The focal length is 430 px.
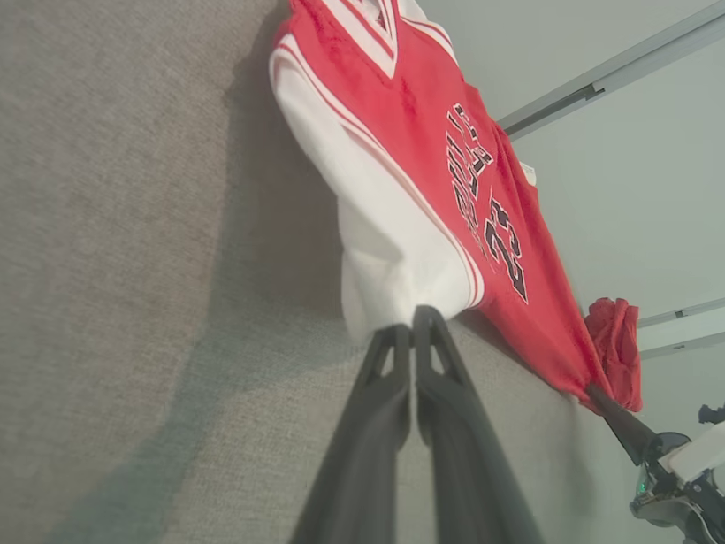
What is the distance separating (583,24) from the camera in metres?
0.654

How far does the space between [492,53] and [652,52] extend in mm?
275

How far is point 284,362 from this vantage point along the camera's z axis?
0.159 metres

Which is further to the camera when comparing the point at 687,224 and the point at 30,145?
the point at 687,224

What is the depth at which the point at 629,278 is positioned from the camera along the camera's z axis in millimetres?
1176

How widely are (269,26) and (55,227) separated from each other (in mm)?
135

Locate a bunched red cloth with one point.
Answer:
(617, 340)

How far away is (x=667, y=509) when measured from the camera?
0.306 m

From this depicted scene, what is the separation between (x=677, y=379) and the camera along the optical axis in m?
1.192

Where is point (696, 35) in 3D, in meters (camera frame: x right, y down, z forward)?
(0.544, -0.391, 0.645)

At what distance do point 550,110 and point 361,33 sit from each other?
698 millimetres

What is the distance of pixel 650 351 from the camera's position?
129.1cm

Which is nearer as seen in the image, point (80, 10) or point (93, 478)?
point (93, 478)

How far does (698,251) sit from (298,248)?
4.178 ft

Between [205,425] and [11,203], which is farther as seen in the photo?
[205,425]

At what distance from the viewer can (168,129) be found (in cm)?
14.8

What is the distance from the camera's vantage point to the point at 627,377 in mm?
487

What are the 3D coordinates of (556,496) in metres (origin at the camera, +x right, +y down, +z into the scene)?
(0.151, 0.176, 0.315)
